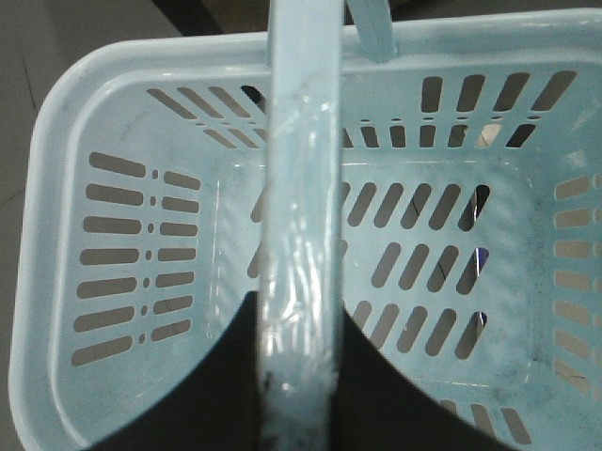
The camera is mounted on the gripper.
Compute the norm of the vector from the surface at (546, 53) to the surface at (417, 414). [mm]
The surface at (417, 414) lies at a distance from the surface at (546, 53) of about 157 mm.

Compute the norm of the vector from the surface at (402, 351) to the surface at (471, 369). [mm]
The surface at (471, 369) lies at a distance from the surface at (402, 351) of about 43 mm.

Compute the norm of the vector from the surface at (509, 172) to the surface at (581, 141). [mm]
The surface at (581, 141) lies at a distance from the surface at (509, 172) of about 73 mm.

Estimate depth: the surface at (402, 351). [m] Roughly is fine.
The surface at (402, 351) sits 0.31 m from the camera.

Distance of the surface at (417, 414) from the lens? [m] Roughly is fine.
The surface at (417, 414) is at a depth of 0.07 m.

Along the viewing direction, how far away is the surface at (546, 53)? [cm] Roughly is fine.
Measured from the camera, the surface at (546, 53) is 17 cm away.

